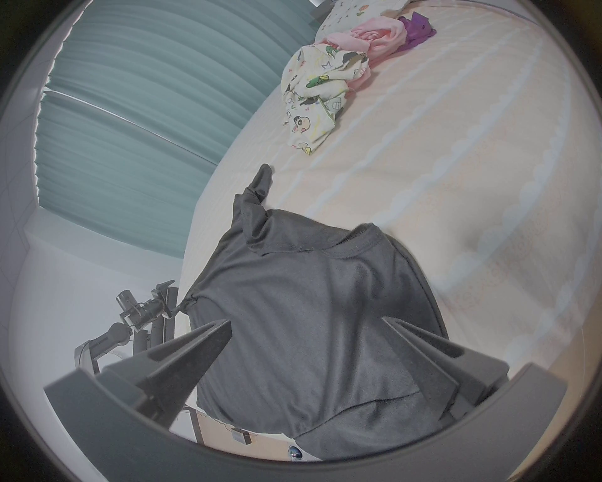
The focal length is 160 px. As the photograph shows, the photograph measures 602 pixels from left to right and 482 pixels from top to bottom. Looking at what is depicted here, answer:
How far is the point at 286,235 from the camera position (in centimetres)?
22.0

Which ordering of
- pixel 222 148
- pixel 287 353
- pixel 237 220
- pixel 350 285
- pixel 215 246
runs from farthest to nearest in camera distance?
1. pixel 222 148
2. pixel 215 246
3. pixel 237 220
4. pixel 287 353
5. pixel 350 285

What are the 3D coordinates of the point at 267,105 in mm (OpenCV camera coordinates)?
(-185, -756, 734)

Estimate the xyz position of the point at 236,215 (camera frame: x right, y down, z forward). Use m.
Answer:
(-0.155, -0.062, 0.378)

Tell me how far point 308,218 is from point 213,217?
0.526 metres

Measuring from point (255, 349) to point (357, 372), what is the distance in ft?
0.506

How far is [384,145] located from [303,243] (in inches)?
6.09

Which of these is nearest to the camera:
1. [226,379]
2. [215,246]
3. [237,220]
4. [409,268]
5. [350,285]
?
[409,268]

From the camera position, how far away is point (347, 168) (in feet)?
0.636

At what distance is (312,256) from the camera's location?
0.616ft

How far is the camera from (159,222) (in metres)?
1.649

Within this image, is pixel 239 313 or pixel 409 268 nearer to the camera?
pixel 409 268

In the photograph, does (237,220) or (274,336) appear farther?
(237,220)

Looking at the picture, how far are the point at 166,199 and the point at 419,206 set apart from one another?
7.070 feet

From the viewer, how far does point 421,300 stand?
100 millimetres

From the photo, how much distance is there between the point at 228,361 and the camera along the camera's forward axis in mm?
240

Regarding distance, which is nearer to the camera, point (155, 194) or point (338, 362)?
point (338, 362)

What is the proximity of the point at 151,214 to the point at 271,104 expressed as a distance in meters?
1.917

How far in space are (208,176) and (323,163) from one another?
1.696 m

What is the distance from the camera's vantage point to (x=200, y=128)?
111.9 cm

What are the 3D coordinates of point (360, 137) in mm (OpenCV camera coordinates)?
(83, -143, 193)

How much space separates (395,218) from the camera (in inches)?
5.36

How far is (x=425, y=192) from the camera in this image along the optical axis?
121 mm
